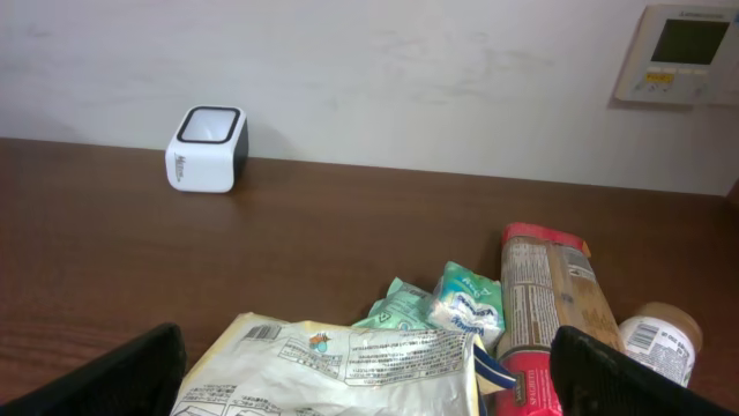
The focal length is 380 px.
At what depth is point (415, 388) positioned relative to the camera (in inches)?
8.17

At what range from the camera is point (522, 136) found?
0.600 m

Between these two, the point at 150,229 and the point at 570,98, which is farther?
the point at 570,98

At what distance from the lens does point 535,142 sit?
23.79 inches

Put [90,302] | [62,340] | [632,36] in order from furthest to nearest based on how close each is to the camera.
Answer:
[632,36] → [90,302] → [62,340]

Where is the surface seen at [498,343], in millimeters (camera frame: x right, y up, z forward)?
(91, -94, 256)

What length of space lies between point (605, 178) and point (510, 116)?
0.203m

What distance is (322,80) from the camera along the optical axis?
580mm

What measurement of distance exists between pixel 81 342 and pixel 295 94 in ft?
1.409

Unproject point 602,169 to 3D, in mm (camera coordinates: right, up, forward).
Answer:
(393, 62, 618)

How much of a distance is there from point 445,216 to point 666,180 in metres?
0.415

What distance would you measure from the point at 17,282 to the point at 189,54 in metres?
0.384

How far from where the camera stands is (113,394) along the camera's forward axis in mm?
69

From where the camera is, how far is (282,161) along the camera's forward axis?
0.636 meters

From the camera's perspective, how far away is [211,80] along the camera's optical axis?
0.591 m

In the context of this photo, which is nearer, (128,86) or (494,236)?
(494,236)

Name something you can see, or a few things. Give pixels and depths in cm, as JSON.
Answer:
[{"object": "barcode", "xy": [260, 333], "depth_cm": 27.2}, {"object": "wall control panel", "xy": [681, 52], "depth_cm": 51.7}]

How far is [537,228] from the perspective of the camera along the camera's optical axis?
41.9cm
